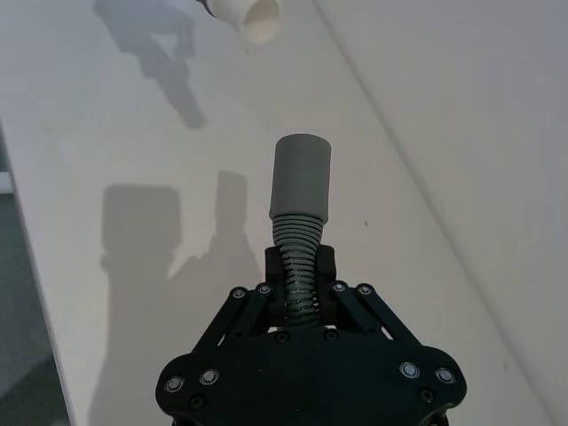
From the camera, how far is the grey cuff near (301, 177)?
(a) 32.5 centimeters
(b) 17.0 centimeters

b

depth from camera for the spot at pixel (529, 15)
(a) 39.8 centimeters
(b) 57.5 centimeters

a

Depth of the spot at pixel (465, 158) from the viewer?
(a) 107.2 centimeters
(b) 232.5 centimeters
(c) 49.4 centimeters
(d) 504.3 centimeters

c

